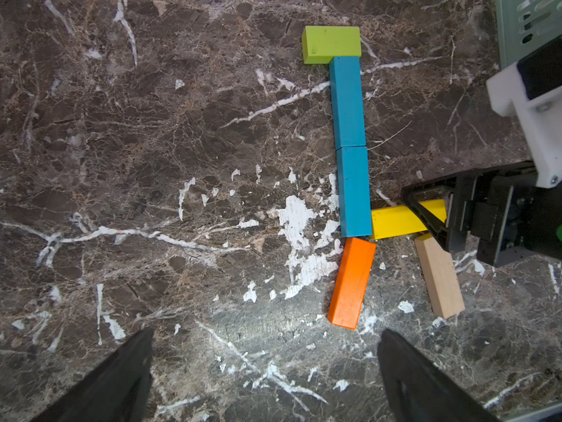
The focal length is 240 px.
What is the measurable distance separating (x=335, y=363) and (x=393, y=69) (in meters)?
0.325

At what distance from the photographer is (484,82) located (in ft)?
1.028

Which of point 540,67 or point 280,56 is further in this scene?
point 280,56

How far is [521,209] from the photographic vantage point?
0.183 metres

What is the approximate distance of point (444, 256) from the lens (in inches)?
11.16

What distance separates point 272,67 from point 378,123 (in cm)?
13.5

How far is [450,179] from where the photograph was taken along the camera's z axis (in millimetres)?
210

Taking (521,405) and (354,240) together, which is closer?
(354,240)

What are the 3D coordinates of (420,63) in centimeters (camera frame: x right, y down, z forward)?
(16.6, -16.5, 29.4)

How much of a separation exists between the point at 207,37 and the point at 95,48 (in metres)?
0.109

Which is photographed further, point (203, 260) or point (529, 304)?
point (529, 304)

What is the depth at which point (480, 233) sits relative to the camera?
193 millimetres

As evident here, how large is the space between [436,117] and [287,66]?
189 millimetres

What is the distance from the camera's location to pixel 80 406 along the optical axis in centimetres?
5.7

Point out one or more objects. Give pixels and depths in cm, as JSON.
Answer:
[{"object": "orange block", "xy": [352, 281], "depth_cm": 26.0}]

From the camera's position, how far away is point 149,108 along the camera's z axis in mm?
229

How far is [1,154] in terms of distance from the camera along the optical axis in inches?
7.95

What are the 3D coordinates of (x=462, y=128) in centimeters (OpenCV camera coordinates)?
(22.2, -9.6, 30.6)
